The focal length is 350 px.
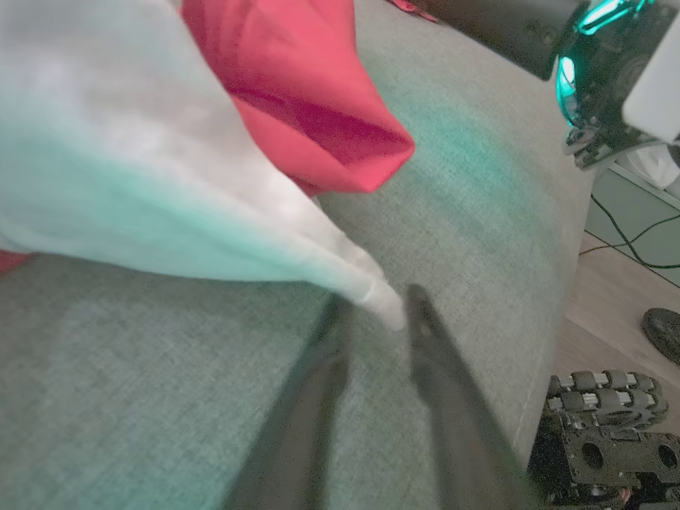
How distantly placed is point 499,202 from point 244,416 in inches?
6.94

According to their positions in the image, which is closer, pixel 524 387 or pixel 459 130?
pixel 524 387

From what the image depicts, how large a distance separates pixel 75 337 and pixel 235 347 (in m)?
0.042

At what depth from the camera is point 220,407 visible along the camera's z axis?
101mm

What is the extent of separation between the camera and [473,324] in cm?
14.9

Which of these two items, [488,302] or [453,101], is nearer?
[488,302]

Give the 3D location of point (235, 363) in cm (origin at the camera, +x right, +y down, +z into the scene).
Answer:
(-3.2, 3.3, 10.9)

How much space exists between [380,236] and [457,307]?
4.7 cm

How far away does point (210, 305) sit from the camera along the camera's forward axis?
0.378 ft

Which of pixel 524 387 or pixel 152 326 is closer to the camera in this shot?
pixel 152 326

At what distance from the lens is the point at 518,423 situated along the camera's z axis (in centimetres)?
13.4

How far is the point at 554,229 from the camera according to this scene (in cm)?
20.8

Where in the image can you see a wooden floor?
(591, 333)

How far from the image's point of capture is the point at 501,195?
204 millimetres

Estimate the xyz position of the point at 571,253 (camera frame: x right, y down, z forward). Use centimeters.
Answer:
(14.7, -0.1, 20.5)

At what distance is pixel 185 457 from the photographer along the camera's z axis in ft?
0.303

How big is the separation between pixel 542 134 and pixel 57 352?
1.054ft

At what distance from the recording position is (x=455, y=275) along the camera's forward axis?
0.159 metres
